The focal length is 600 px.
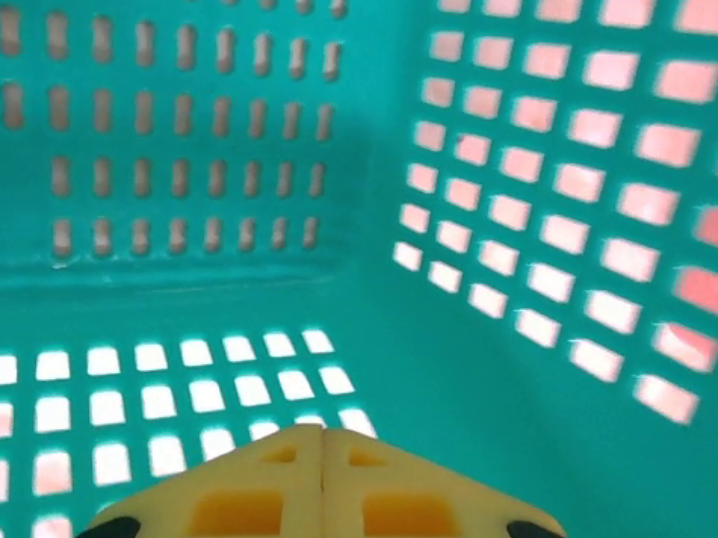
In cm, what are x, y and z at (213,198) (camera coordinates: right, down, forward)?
(-3.7, -1.8, 14.7)

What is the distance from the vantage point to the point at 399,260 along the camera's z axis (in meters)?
0.158

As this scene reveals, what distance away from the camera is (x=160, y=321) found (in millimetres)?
143

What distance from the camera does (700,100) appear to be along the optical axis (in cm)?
10.0

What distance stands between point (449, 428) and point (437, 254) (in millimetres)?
41

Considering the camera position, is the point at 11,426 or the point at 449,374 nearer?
the point at 11,426

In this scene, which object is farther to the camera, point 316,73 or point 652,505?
point 316,73

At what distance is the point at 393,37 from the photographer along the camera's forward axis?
0.478 ft

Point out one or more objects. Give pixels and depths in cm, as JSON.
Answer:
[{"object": "teal basket", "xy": [570, 176], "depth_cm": 11.9}]

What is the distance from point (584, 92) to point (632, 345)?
1.90 inches

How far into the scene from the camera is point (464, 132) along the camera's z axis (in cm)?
13.7

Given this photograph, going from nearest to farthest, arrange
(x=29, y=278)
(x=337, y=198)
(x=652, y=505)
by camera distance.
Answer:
(x=652, y=505) < (x=29, y=278) < (x=337, y=198)

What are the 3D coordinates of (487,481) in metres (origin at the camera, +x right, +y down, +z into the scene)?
(0.027, 0.045, 0.129)

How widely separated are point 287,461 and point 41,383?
2.76 inches

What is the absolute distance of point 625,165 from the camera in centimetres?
11.0

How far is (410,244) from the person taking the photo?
6.05 inches

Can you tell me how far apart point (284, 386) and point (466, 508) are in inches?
2.88

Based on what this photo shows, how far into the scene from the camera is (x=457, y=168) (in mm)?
140
